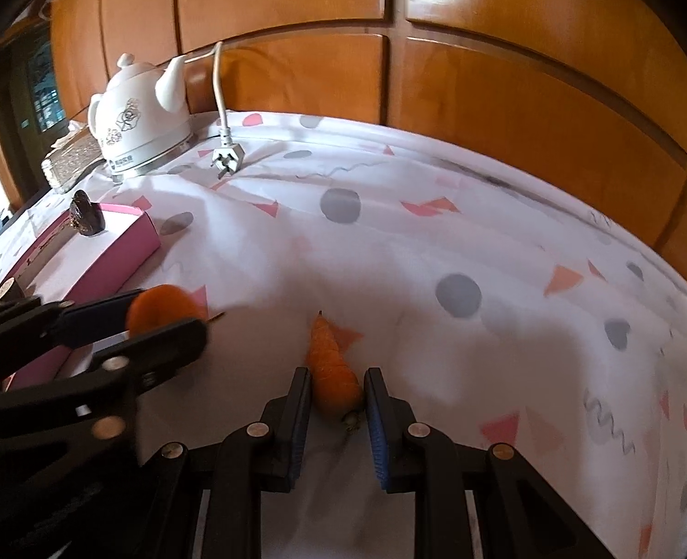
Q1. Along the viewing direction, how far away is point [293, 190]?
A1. approx. 0.213 meters

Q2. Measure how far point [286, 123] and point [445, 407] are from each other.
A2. approx. 0.332 meters

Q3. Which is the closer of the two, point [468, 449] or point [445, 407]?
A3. point [468, 449]

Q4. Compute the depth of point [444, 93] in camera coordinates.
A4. approx. 0.241 meters

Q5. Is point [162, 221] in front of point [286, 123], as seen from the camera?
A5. yes

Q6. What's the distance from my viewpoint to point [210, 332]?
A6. approx. 0.137 meters

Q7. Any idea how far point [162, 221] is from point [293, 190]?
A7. approx. 0.116 meters

